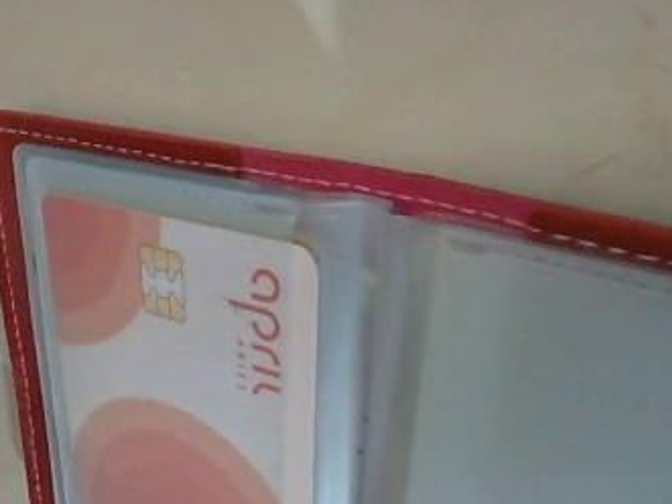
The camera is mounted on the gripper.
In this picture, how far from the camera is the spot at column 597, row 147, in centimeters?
The camera is 9.1 cm from the spot at column 597, row 147.

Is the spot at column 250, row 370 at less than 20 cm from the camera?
yes

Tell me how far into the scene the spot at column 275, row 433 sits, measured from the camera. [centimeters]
Looks like 11.2 cm.

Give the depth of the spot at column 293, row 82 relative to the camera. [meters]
Roughly 0.109 m from the viewpoint.

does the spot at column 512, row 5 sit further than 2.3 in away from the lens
yes

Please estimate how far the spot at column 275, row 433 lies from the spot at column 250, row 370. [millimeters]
Close to 10 mm.

